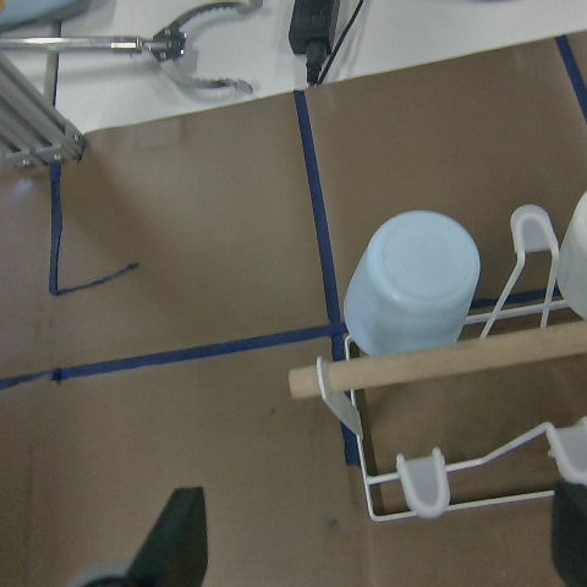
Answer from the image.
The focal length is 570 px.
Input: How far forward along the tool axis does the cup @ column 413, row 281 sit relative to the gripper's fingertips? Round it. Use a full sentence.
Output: The approach-axis offset between the TCP and the cup @ column 413, row 281 is 13 cm.
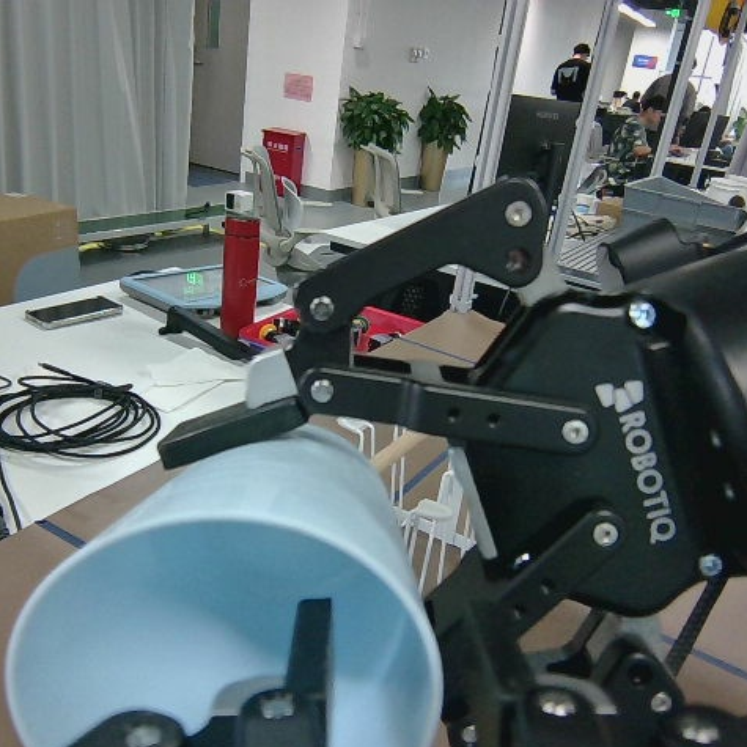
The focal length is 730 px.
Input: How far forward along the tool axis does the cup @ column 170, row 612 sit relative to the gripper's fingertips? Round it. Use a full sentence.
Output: The approach-axis offset between the TCP and the cup @ column 170, row 612 is 4 cm.
